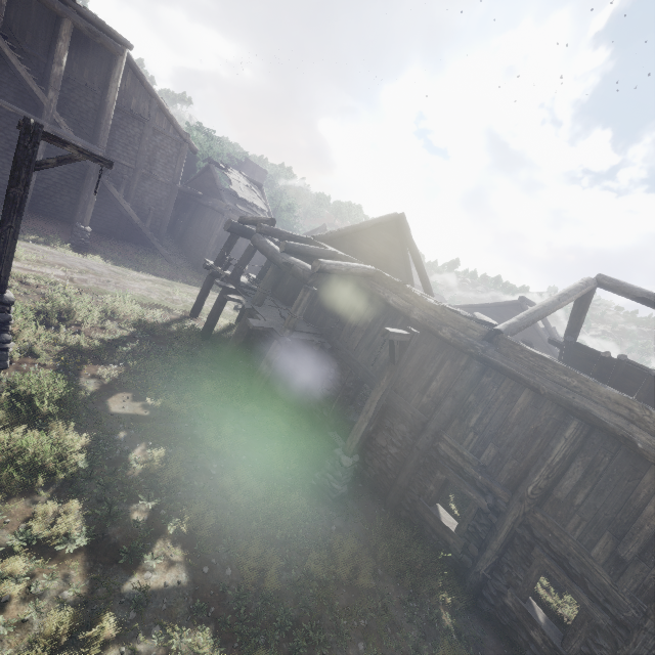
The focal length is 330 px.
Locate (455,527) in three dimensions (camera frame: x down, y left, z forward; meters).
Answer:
(4.83, -3.10, 7.90)

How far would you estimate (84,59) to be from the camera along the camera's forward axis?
17.7m

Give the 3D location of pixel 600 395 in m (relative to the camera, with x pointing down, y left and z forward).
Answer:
(1.39, -5.57, 6.68)

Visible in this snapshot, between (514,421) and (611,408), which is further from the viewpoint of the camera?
(514,421)

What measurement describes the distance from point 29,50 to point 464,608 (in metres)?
28.2

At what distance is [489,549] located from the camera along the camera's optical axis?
7293mm

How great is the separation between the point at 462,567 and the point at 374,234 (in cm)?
1411

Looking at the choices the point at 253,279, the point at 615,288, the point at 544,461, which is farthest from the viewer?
the point at 253,279

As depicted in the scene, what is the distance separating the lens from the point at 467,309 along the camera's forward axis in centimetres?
2573

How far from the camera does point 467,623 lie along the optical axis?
21.8 feet

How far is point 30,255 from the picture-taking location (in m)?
12.7

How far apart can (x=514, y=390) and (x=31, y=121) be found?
11.5 m

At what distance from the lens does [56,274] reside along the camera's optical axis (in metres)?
12.6

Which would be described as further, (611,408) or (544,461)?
(544,461)

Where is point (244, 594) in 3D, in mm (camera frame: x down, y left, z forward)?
(4369, 1367, 5367)

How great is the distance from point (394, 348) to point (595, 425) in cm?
424

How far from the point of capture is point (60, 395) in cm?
745

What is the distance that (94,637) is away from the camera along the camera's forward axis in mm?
4172

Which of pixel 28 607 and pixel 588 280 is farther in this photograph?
pixel 588 280

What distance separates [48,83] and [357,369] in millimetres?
21942

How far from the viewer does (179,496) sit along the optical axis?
6586 millimetres

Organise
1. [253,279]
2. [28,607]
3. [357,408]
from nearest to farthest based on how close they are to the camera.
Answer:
[28,607], [357,408], [253,279]

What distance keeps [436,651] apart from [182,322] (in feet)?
42.5
